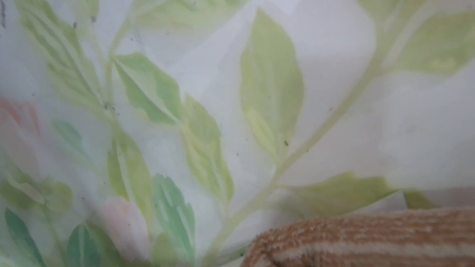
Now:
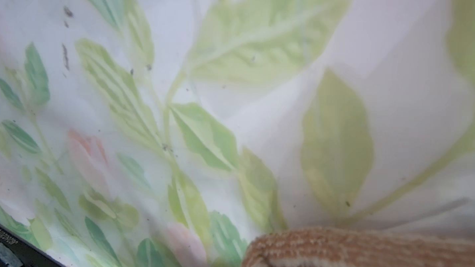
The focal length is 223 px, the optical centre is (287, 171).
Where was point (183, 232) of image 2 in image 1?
[123, 207]
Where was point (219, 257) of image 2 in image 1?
[162, 232]
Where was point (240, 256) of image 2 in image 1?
[185, 226]
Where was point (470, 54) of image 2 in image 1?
out of view
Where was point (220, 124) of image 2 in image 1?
[164, 74]
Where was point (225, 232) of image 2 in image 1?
[168, 198]
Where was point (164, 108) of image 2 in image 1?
[107, 61]
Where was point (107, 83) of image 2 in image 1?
[47, 39]
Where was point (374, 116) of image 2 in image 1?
[300, 50]
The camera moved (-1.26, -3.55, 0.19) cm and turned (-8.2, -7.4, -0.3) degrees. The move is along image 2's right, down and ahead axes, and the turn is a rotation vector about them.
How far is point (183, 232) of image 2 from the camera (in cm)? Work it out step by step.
Match in image 1: (123, 207)
Lens distortion: small
With the camera's turn undone = (123, 207) rotated by (8.2, 7.4, 0.3) degrees = (165, 172)
Parallax in y = 172 - 232 = -60 px
Pixels from centre = 172 - 171 = 1 px
Depth = (focal length * move down - pixels from centre * move ahead) / parallax = (223 * (-3.55) - 1 * 0.19) / (-60) = (-791.65 - 0.19) / (-60) = -791.84 / (-60) = 13.2 cm
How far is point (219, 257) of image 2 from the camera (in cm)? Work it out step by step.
Match in image 1: (162, 232)
Lens distortion: small, but non-square pixels can throw off triangulation
Depth by eye ~ 13.4 cm
